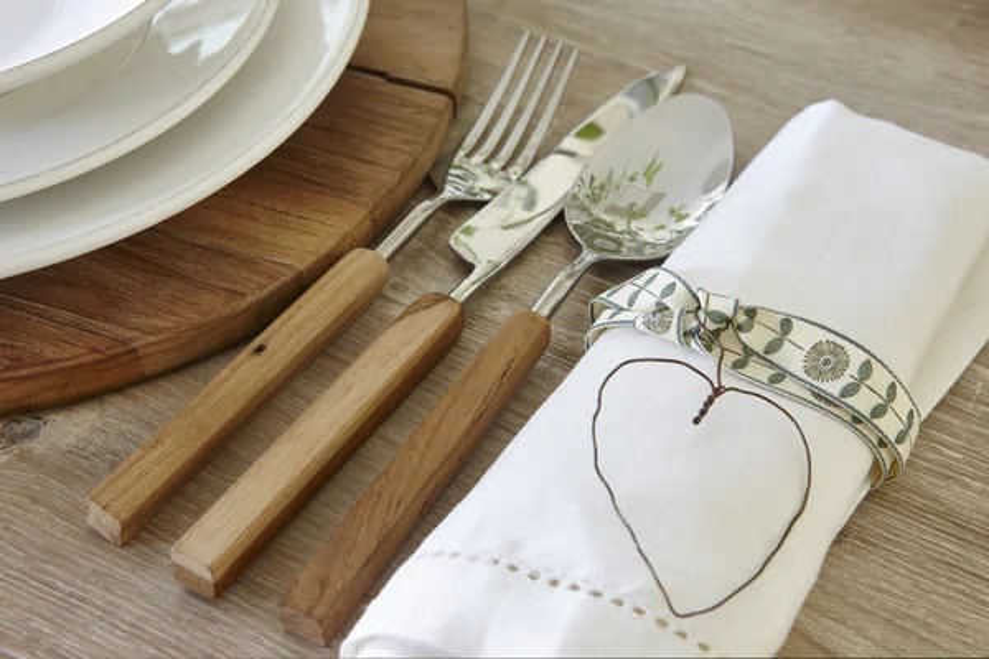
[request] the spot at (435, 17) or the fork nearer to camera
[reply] fork
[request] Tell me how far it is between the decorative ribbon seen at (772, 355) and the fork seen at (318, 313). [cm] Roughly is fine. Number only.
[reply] 13
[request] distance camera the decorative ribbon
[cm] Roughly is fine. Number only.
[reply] 44
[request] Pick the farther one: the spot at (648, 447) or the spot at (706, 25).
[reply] spot at (706, 25)
